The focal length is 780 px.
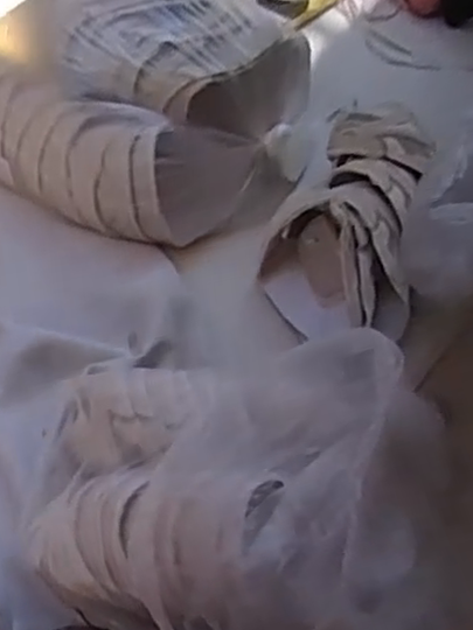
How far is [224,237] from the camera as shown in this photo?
48.00 inches

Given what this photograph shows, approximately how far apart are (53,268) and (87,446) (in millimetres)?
351

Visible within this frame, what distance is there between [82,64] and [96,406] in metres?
0.500

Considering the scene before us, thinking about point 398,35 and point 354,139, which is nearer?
point 354,139

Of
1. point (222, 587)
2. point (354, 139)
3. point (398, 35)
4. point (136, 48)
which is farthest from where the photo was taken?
point (398, 35)

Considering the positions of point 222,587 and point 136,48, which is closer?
point 222,587

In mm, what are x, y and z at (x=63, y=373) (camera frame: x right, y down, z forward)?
(-225, 79, 1002)

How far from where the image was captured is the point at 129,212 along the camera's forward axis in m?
1.110

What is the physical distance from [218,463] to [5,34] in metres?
0.754

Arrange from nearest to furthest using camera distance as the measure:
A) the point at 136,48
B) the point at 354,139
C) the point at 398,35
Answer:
the point at 136,48 < the point at 354,139 < the point at 398,35

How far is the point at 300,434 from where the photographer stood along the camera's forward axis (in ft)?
2.657

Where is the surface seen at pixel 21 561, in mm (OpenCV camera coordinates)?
(-251, 287, 866)

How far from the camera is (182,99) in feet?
3.708

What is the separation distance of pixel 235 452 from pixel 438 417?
28.4 cm

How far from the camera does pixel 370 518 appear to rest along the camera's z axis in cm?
73.1

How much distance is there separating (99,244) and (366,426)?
1.785 feet

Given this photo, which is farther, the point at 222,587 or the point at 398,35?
the point at 398,35

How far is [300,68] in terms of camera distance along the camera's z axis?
125.3cm

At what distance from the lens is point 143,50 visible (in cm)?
110.5

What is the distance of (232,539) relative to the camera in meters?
0.701

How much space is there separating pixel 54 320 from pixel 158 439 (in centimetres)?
31.3

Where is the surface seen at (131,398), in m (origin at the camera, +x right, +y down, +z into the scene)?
(-0.116, 0.094, 0.850)

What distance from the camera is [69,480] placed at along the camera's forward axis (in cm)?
83.6
